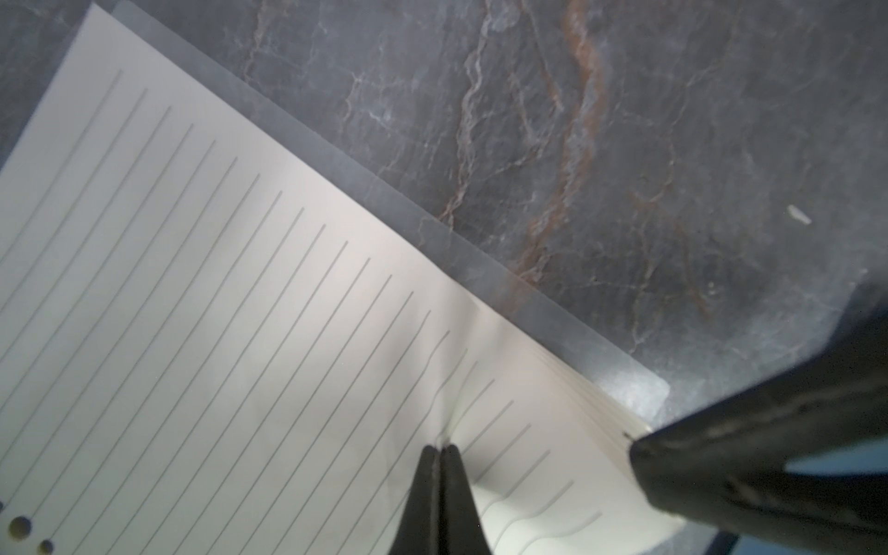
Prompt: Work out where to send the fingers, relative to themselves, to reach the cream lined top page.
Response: Left: 6.3 cm; up: 2.5 cm; forward: 1.5 cm.

